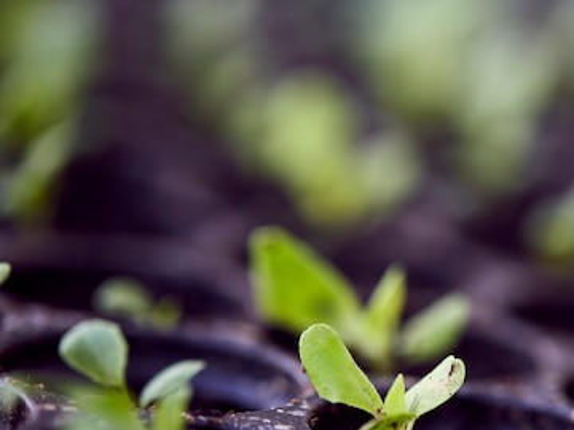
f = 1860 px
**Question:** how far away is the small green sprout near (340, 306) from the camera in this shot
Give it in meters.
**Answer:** 0.253

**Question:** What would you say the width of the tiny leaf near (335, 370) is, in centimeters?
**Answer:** 0.6

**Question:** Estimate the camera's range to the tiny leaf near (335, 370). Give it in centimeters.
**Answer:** 21.9

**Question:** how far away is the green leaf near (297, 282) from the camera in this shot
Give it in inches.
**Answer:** 9.9

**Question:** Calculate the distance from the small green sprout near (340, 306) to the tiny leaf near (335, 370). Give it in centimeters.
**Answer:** 3.5

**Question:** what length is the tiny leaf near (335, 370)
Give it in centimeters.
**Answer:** 1.3

